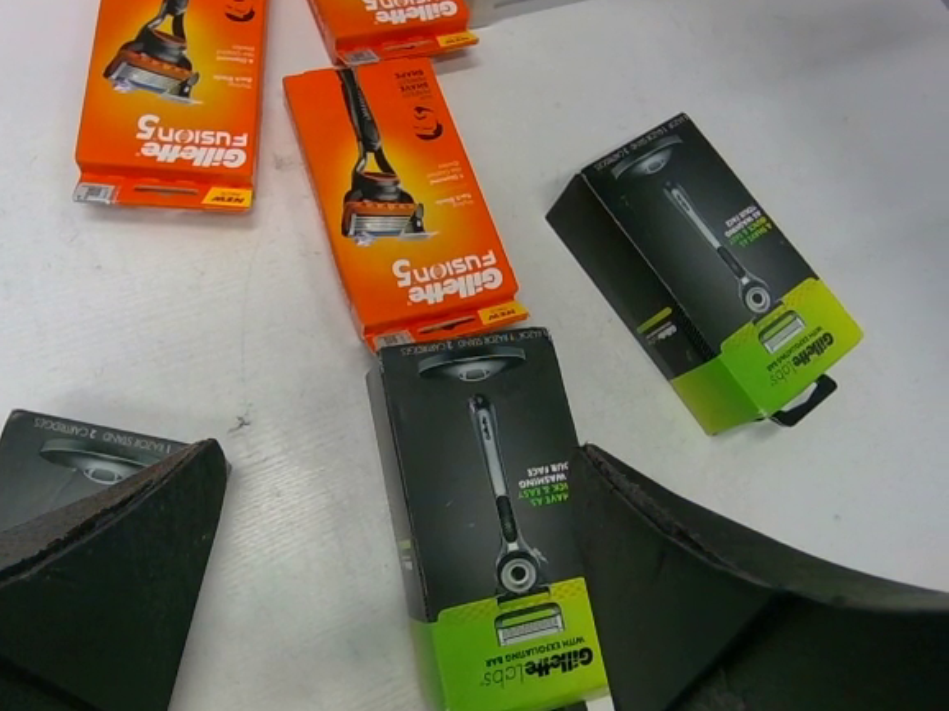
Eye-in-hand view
- If a divider were set up midway between the orange razor pack at (375, 20) and the black-and-lime pack at (706, 281), which compartment would the orange razor pack at (375, 20) end up in, from the camera's view: left or right?
- left
- Which side should I shove the black-and-lime pack at (706, 281) from, left or right, so it slides out of the frame across the closer side edge?
- left
